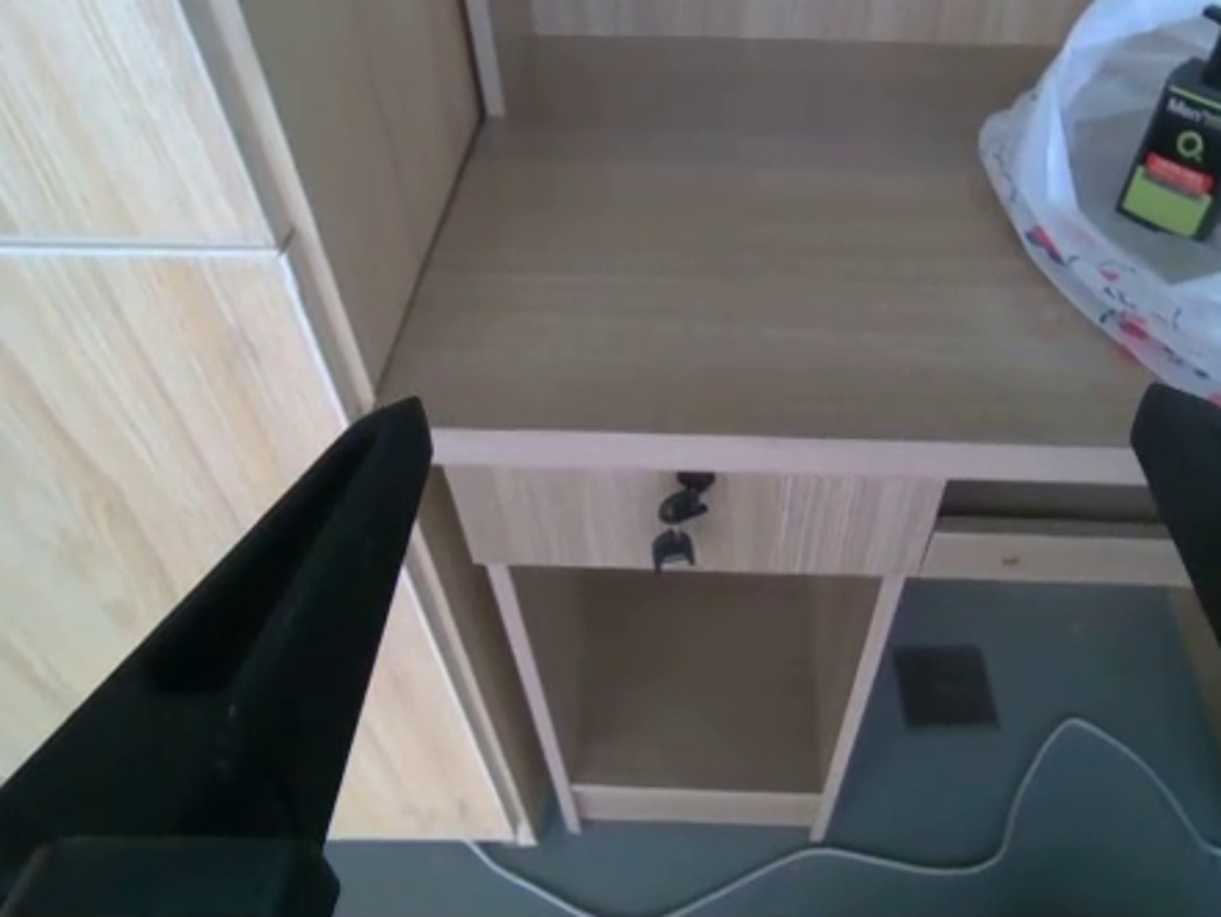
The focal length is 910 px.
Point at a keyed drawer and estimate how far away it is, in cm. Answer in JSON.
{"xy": [838, 526], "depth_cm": 54.9}
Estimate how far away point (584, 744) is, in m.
0.954
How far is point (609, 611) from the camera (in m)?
1.040
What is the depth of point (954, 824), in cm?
102.4
